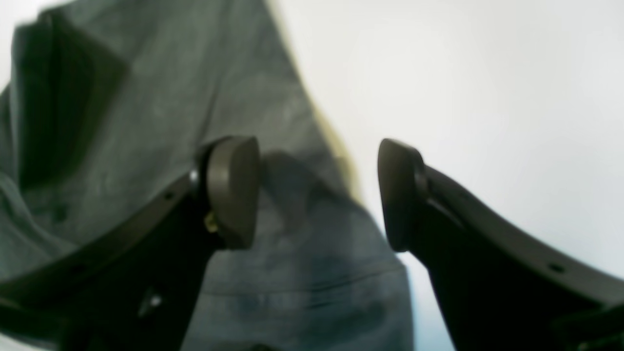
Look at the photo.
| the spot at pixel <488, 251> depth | 6 cm |
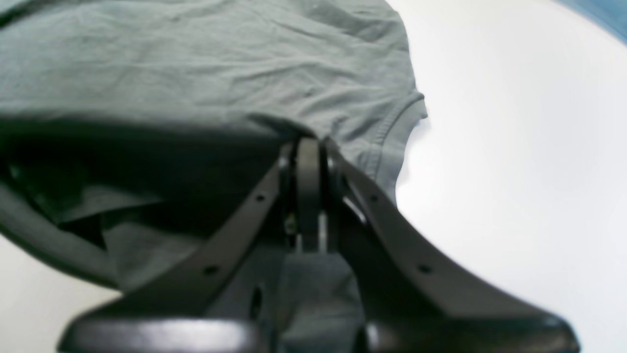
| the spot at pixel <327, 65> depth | 25 cm |
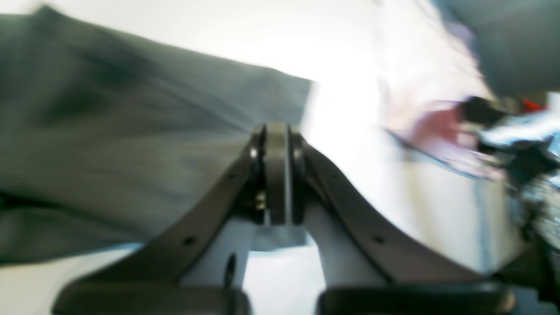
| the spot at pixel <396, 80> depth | 45 cm |
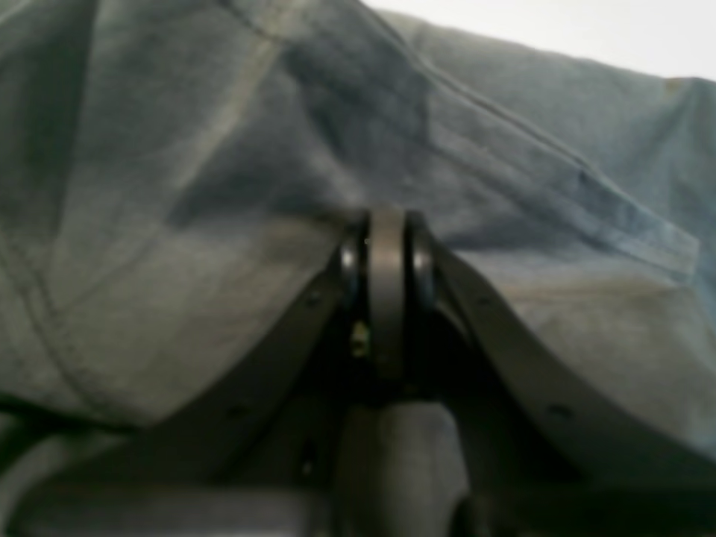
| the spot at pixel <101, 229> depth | 10 cm |
